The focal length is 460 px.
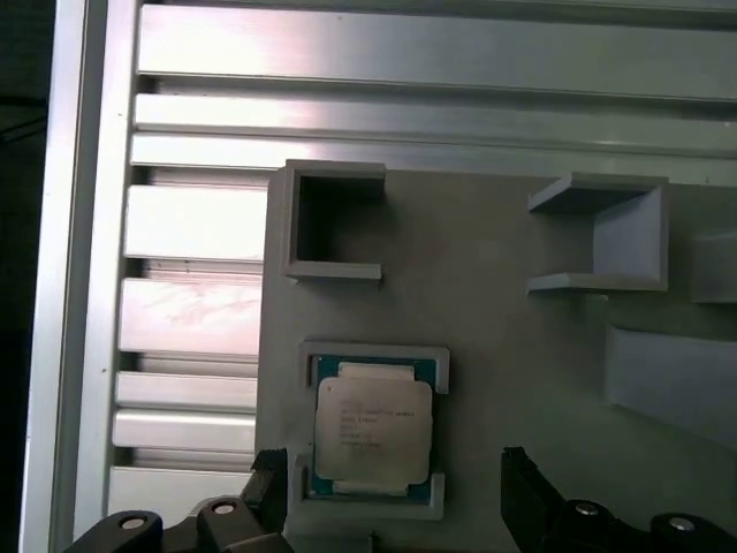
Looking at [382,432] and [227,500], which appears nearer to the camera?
[227,500]

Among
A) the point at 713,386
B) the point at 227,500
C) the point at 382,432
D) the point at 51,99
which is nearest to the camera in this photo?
the point at 227,500

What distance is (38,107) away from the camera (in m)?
0.915

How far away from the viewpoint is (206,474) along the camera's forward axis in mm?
191

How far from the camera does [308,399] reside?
0.603ft

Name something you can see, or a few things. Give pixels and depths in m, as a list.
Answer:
- cpu (371, 432): 0.169 m
- grey fixture (507, 347): 0.185 m
- slatted bench (190, 312): 0.194 m

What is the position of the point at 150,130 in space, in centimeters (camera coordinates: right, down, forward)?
(-9.4, -6.6, 19.8)

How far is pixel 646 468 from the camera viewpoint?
18.4 centimetres

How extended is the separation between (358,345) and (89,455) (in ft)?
0.412

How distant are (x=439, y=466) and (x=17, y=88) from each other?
4.376 ft

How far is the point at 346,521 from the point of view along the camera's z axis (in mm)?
182

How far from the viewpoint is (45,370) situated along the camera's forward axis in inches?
7.56

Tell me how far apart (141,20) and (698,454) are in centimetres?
29.9

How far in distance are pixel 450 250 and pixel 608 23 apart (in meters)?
0.125

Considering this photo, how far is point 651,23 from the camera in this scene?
7.84 inches

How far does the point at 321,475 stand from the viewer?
0.555 feet

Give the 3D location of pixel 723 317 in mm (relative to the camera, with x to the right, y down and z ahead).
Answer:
(148, 15, 187)

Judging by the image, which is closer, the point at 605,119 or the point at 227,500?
the point at 227,500
